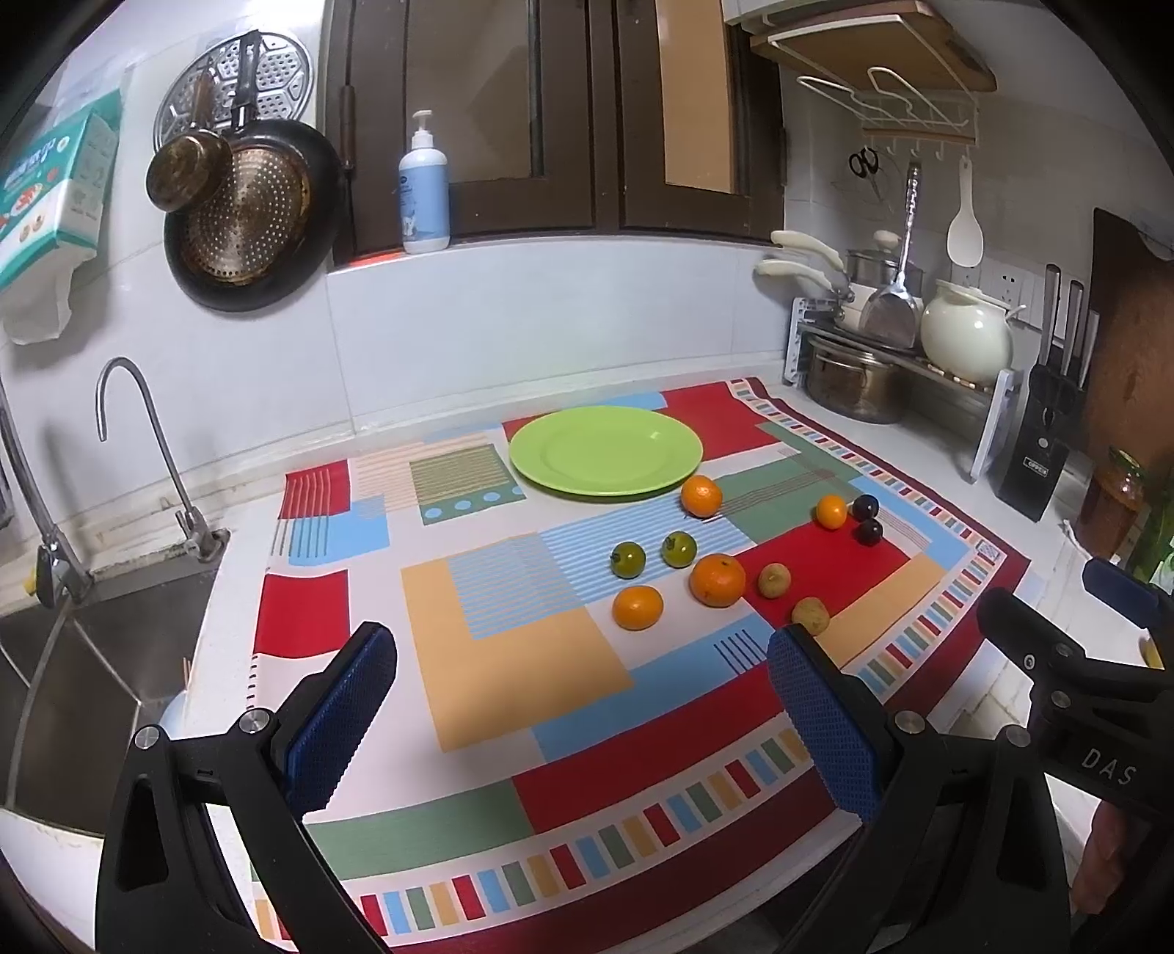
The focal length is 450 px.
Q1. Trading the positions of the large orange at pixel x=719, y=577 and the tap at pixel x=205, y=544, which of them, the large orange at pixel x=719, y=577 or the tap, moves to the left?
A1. the large orange

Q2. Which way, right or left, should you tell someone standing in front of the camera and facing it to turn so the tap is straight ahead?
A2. right

